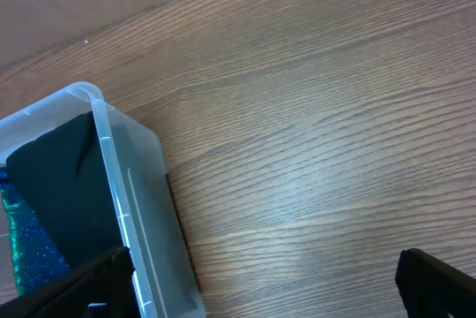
Which side of the fingers is the black cloth seen at 61,185 on, and how far over, in cm?
Answer:
left: 24.0
